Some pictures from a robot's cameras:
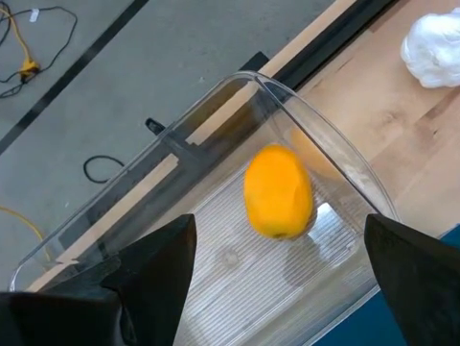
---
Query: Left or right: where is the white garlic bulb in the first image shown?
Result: Right.
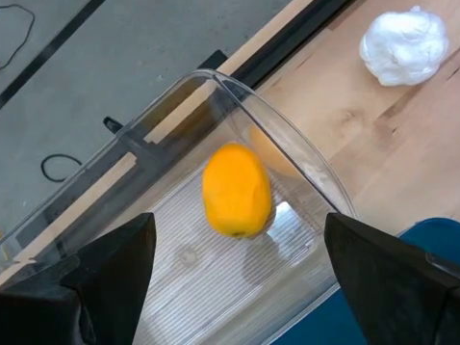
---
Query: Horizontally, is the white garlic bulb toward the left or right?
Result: Right.
